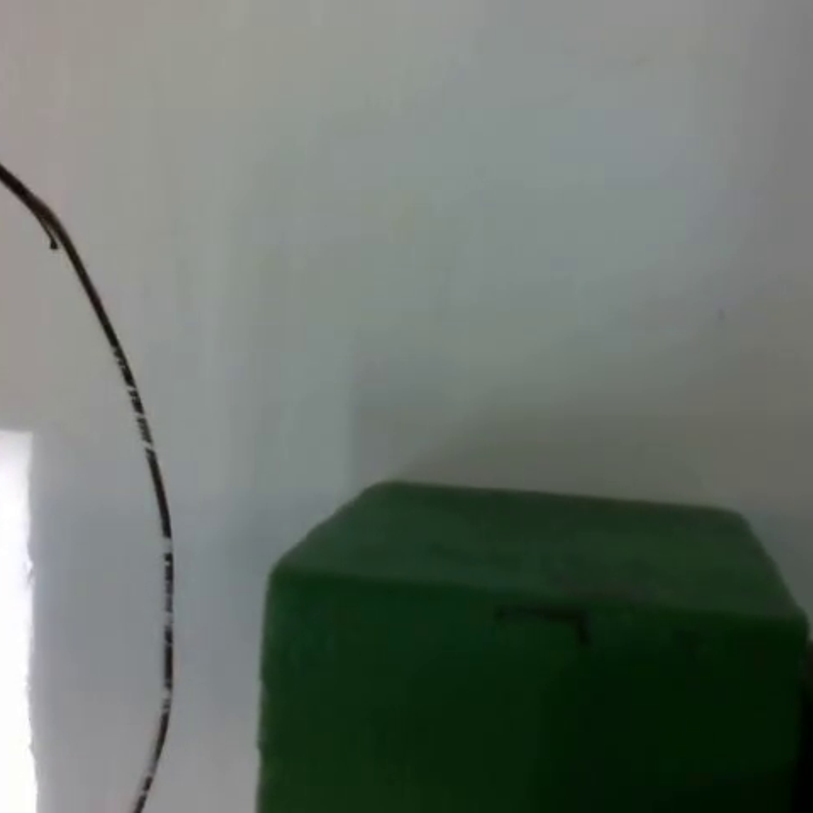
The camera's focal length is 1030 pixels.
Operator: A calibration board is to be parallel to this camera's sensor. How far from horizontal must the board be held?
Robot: 14 degrees
